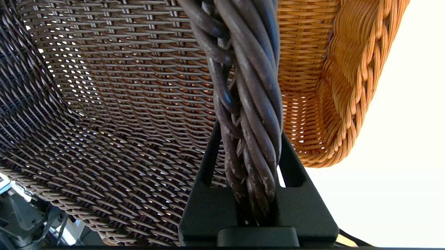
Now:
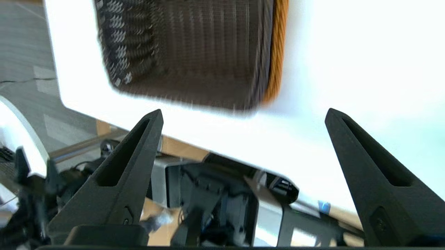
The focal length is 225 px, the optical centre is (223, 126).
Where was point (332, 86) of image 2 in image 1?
[411, 102]
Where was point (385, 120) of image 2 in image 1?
out of view
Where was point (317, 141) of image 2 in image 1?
[369, 167]
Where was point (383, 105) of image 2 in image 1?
out of view
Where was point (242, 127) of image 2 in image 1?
hidden
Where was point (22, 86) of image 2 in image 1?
out of view
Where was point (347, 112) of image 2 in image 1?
[426, 138]
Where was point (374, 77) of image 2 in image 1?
out of view
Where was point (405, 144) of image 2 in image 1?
out of view
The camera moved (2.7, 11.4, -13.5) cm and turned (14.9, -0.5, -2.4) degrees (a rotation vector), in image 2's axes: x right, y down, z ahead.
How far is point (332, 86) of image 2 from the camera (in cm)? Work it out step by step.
Match in image 1: (411, 102)
Lens distortion: small
Without the rotation = (411, 102) rotated by (-14.9, 0.5, 2.4) degrees = (416, 169)
Disparity in x = 416 − 332 = 84 px
Pixels from centre = 416 − 223 = 193 px
Depth = (focal length × move right − pixels from centre × move ahead) ÷ disparity = (225 × 2.7 − 193 × (-13.5)) ÷ 84 = (607.5 − (-2605.5)) ÷ 84 = 3213 ÷ 84 = 38.2 cm
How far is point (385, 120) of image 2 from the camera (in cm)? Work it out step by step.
Match in image 1: out of view, so can't triangulate
Estimated depth ≈ 35.7 cm
